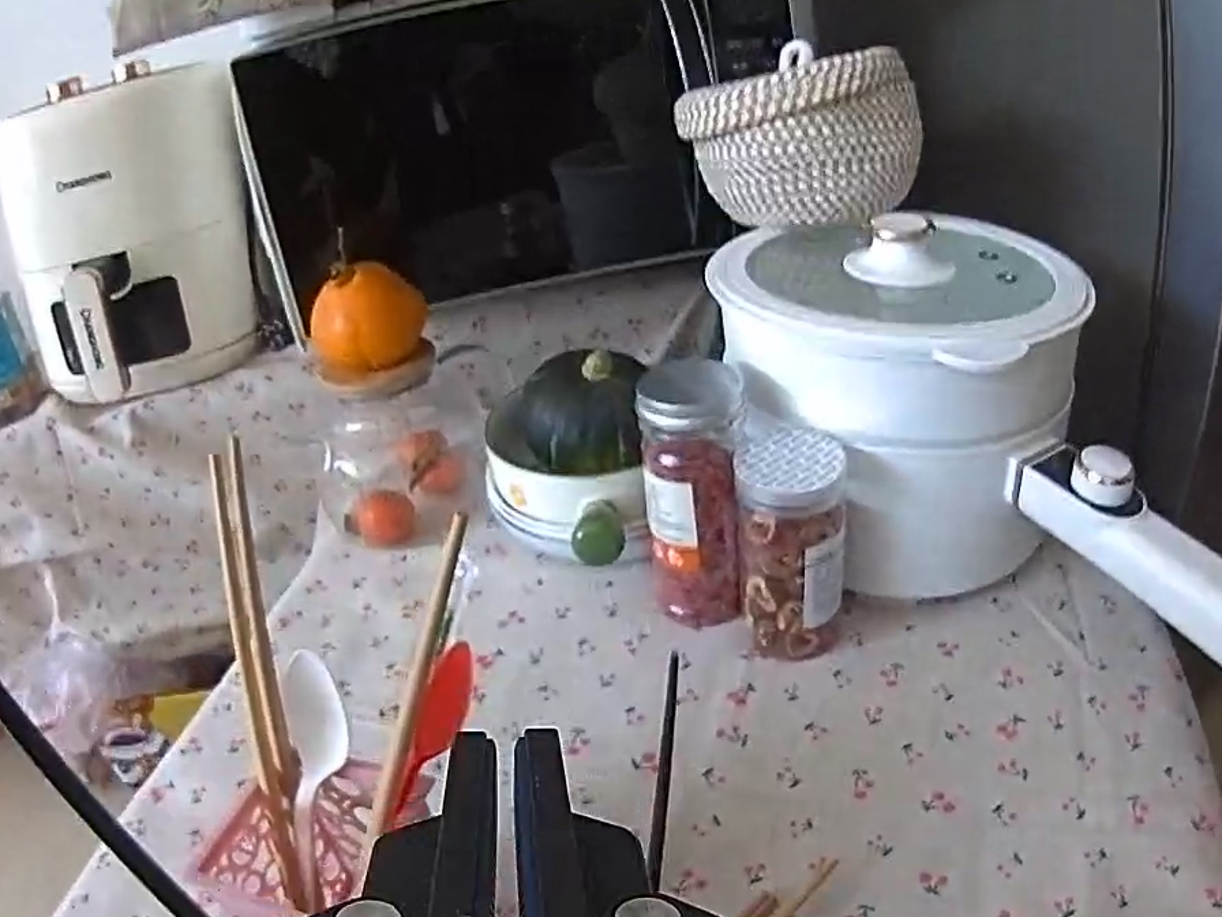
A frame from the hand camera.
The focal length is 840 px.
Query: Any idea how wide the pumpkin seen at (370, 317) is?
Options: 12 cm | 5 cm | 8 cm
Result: 8 cm
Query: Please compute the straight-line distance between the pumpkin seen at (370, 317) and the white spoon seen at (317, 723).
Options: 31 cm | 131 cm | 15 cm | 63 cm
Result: 31 cm
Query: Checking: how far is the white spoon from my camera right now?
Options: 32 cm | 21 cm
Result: 32 cm
